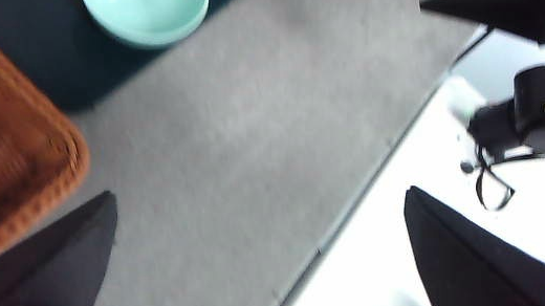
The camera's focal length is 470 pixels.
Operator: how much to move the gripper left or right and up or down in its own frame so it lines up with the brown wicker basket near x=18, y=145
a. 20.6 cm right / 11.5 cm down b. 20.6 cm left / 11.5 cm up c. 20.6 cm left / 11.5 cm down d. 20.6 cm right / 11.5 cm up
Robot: c
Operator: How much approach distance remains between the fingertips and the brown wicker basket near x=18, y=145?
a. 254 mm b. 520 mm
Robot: a
